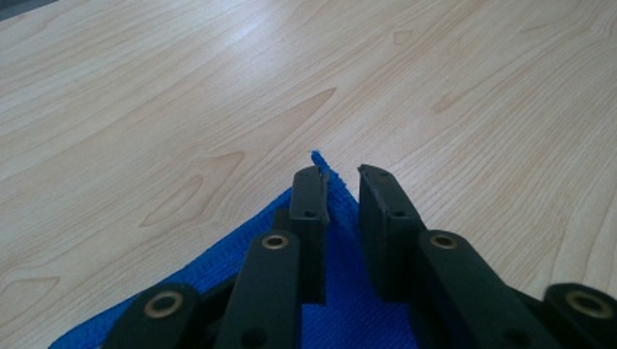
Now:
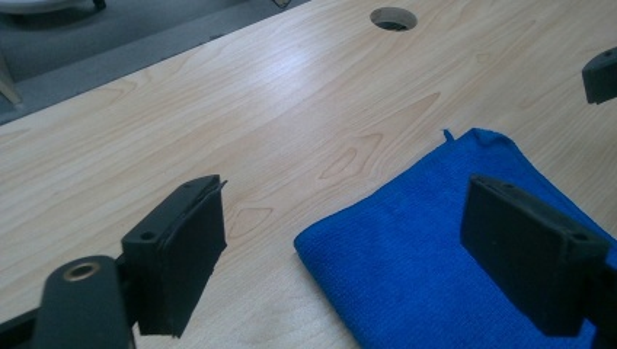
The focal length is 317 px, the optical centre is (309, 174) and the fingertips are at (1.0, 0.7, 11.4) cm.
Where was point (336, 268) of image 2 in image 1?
out of view
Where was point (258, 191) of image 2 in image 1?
[45, 249]
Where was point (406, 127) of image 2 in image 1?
[280, 141]
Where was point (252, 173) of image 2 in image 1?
[44, 221]
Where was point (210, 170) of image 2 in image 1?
out of view
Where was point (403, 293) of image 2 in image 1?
out of view
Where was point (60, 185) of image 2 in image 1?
out of view
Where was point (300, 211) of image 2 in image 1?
[100, 281]
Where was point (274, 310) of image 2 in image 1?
out of view
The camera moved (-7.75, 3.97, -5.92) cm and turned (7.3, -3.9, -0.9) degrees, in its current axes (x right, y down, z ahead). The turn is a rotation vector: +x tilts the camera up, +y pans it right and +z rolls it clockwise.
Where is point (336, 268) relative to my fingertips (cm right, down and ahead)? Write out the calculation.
Match in image 1: out of view, so can't triangulate
Depth: about 16.5 cm
Right of the camera = (x - centre x) * depth / focal length = (336 - 309) * 16.5 / 317 = 1.4 cm
Down from the camera = (y - centre y) * depth / focal length = (268 - 174) * 16.5 / 317 = 4.9 cm
Offset = (right, down, depth) - fingertips = (1.4, 4.9, 16.5) - (1.0, 0.7, 11.4) = (0.4, 4.2, 5.1) cm
Is that point where the fingertips would close? no
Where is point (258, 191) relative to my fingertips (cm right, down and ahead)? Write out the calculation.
Match in image 1: (45, 249)
Lens distortion: small
Corrected for the turn = (45, 249) rotated by (-7.3, 3.9, 0.9) degrees = (69, 284)
Parallax in x = 69 - 258 = -189 px
Pixels from centre = 69 - 309 = -240 px
Depth = (focal length * move right - pixels from centre * move ahead) / parallax = (317 * (-7.75) - (-240) * (-5.92)) / (-189) = (-2456.75 - 1420.8) / (-189) = -3877.55 / (-189) = 20.5 cm
Right of the camera = (x - centre x) * depth / focal length = (258 - 309) * 20.5 / 317 = -3.3 cm
Down from the camera = (y - centre y) * depth / focal length = (191 - 174) * 20.5 / 317 = 1.1 cm
Offset = (right, down, depth) - fingertips = (-3.3, 1.1, 20.5) - (1.0, 0.7, 11.4) = (-4.3, 0.4, 9.1) cm
Is that point where the fingertips would close? no
